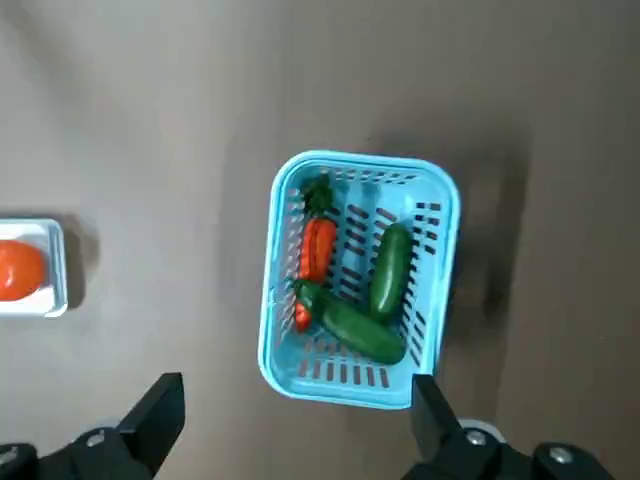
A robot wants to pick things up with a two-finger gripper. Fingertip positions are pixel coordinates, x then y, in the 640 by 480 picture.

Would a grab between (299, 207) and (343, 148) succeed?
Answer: No

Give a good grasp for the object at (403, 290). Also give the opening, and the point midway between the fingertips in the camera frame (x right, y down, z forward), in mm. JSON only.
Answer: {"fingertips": [[261, 267], [329, 275]], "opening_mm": 79, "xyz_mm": [-30, 35, 449]}

